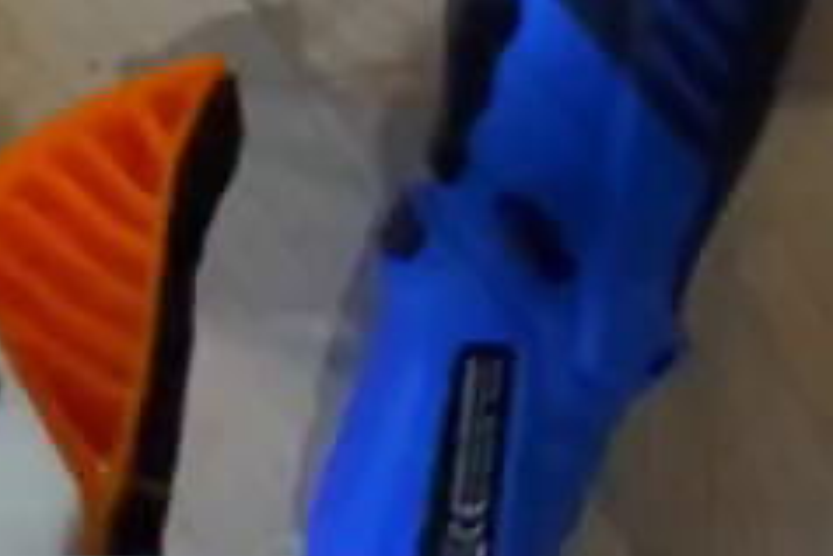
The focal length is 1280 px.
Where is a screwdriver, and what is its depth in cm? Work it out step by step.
Location: (596, 159)
Edge pixels: (445, 88), (734, 185)
Span in pixels = sqrt((734 - 445)^2 + (185 - 88)^2) = 305 px
True span ≈ 4.8 cm
Distance from the camera = focal length * true span / span in pixels = 1280 * 4.8 / 305 = 20.1 cm
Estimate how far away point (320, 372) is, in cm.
25.1
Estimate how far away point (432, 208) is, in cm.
20.4
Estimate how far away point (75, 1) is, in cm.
22.6
